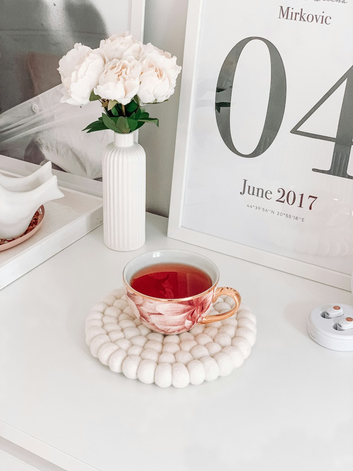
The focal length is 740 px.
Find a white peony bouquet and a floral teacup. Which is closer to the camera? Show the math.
White peony bouquet: at (118, 80), depth: about 94.7 cm
Floral teacup: at (180, 307), depth: about 86.0 cm
Comparison: 86.0 < 94.7
Closer to the camera: floral teacup
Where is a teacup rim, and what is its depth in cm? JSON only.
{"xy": [173, 298], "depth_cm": 87.9}
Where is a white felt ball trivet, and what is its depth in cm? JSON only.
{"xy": [168, 349], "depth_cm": 87.9}
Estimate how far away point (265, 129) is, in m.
1.029
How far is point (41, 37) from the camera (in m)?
1.233
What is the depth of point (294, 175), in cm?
102.9
